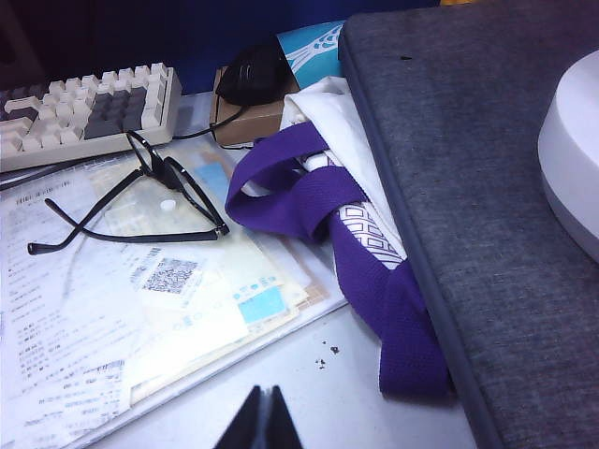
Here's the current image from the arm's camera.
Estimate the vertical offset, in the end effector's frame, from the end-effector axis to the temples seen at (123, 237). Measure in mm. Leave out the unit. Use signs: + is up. -98
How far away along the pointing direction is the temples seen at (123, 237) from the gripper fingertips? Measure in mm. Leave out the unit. 208
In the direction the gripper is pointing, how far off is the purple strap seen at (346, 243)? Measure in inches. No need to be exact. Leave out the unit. 6
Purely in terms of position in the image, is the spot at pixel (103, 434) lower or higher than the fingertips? lower
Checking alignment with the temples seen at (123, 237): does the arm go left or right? left
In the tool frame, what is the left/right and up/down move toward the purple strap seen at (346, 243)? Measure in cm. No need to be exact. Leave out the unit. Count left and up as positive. (-3, -6)
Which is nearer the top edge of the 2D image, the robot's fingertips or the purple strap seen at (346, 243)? the purple strap seen at (346, 243)
